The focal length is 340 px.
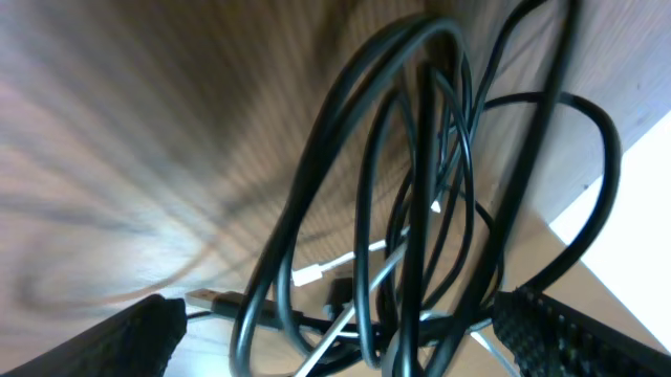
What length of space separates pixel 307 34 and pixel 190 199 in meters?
0.080

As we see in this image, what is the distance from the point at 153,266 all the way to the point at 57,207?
6.1 centimetres

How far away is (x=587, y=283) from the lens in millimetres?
754

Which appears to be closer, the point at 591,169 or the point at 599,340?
the point at 599,340

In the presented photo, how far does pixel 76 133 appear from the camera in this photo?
0.093 metres

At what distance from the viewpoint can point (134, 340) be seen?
0.073 m

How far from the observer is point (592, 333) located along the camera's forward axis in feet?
0.209

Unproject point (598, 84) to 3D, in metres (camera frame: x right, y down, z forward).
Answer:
(0.188, -0.076, 0.244)

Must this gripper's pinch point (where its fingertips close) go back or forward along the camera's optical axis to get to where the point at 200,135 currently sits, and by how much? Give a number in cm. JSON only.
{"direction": "forward", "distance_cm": 1.9}

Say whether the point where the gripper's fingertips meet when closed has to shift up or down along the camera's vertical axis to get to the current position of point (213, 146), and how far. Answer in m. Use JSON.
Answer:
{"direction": "up", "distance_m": 0.049}

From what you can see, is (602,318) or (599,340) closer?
(599,340)

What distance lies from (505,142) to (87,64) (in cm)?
24.9

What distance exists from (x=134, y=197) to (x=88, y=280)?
5.7 cm

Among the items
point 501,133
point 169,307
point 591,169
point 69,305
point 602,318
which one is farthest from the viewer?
point 602,318

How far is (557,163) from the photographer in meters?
0.372

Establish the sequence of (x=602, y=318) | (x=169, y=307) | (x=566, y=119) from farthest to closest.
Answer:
(x=602, y=318) → (x=566, y=119) → (x=169, y=307)

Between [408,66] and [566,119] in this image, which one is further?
[566,119]

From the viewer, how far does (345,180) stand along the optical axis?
183mm

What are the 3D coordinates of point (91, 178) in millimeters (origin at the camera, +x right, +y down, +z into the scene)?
(-78, -3, 107)

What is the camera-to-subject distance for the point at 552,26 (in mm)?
160

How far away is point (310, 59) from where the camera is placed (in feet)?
0.362

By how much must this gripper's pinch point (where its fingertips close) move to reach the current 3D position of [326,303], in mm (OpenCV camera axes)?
(-11, 90, 276)

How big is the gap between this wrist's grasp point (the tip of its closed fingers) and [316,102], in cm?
7.4

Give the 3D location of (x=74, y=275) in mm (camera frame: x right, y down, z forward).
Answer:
(-111, 36, 142)

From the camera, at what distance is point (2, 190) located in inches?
3.80

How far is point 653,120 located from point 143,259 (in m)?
0.569
